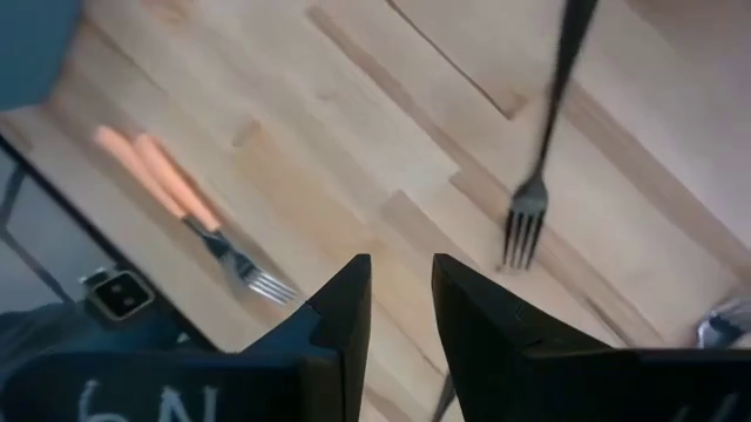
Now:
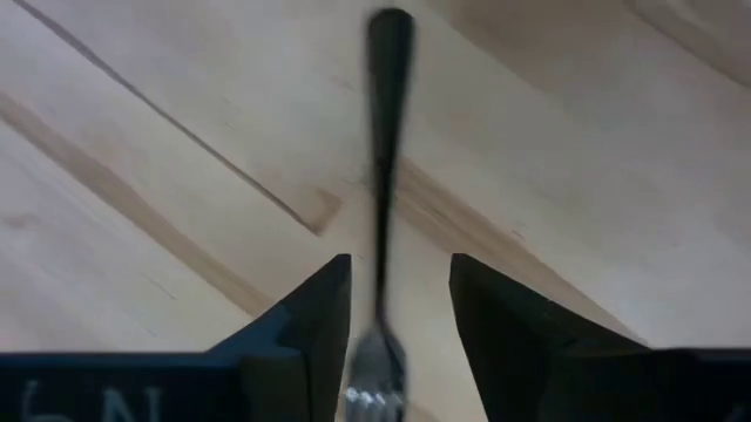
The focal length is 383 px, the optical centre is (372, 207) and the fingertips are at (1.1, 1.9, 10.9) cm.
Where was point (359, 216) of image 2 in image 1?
[537, 110]
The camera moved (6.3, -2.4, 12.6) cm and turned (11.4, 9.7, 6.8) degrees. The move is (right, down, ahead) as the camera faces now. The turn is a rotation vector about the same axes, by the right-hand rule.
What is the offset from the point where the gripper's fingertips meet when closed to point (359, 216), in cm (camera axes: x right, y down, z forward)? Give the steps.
Same point in image 1: (537, 110)
Lens distortion: small
Corrected for the turn = (537, 110) rotated by (-11.4, -9.7, -6.8) degrees = (454, 178)
Parallax in x = 454 - 359 = 95 px
Pixels from centre = 454 - 372 = 82 px
Depth = (focal length · move right - pixels from centre · move ahead) / parallax = (383 · 6.3 - 82 · 12.6) / 95 = (2412.9 - 1033.2) / 95 = 1379.7 / 95 = 14.5 cm
Right of the camera = (x - centre x) · depth / focal length = (359 - 372) · 14.5 / 383 = -0.5 cm
Down from the camera = (y - centre y) · depth / focal length = (216 - 207) · 14.5 / 383 = 0.3 cm
From the fingertips = (right, down, depth) - fingertips = (-0.5, 0.3, 14.5) - (1.1, 1.9, 10.9) = (-1.6, -1.6, 3.6) cm
Between the fingers? no
